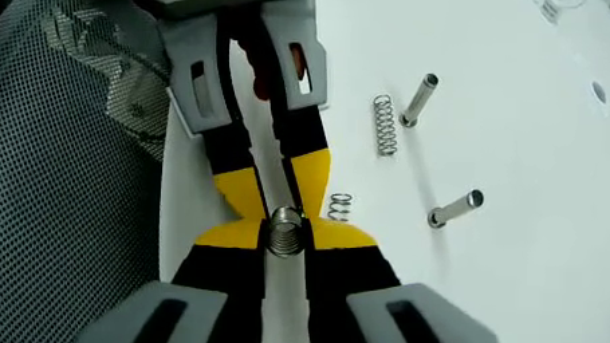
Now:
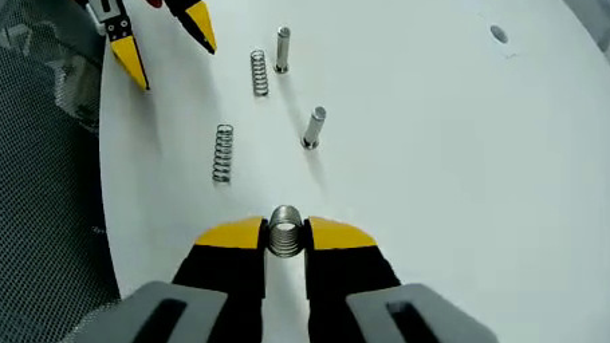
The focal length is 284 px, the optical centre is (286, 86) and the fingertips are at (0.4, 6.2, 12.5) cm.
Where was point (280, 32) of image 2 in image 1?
[426, 80]
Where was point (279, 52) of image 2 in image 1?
[415, 102]
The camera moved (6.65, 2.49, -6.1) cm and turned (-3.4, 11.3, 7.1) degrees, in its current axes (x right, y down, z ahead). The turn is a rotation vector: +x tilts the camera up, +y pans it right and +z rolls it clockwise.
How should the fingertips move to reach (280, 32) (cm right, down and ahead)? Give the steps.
Same point in image 1: (426, 80)
Lens distortion: too large to triangulate
Depth: about 26.2 cm
Right of the camera = (x - centre x) * depth / focal length = (280 - 286) * 26.2 / 284 = -0.6 cm
Down from the camera = (y - centre y) * depth / focal length = (32 - 86) * 26.2 / 284 = -5.0 cm
Offset = (right, down, depth) - fingertips = (-0.6, -5.0, 26.2) - (0.4, 6.2, 12.5) = (-1.0, -11.2, 13.7) cm
Would the fingertips close on that exact spot? no
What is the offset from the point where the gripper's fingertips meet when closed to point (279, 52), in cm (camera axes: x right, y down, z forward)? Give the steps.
Same point in image 1: (415, 102)
Lens distortion: too large to triangulate
Depth: about 28.4 cm
Right of the camera = (x - centre x) * depth / focal length = (279 - 286) * 28.4 / 284 = -0.7 cm
Down from the camera = (y - centre y) * depth / focal length = (52 - 86) * 28.4 / 284 = -3.4 cm
Offset = (right, down, depth) - fingertips = (-0.7, -3.4, 28.4) - (0.4, 6.2, 12.5) = (-1.1, -9.6, 15.9) cm
Would the fingertips close on that exact spot? no
